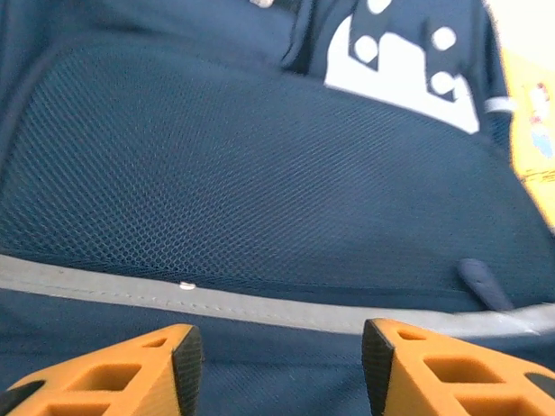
is the point at (391, 58) more distant from the lens than the point at (233, 140)
Yes or no?
Yes
In this image, which is closer: the point at (173, 301) or the point at (219, 30)?
The point at (173, 301)
Estimate how far from the lens the point at (317, 352) is.
15.6 cm
which is nearer, the point at (372, 307) or the point at (396, 363)
The point at (396, 363)
I'd like to know the distance between the point at (173, 301) and the point at (219, 30).
12.2 cm
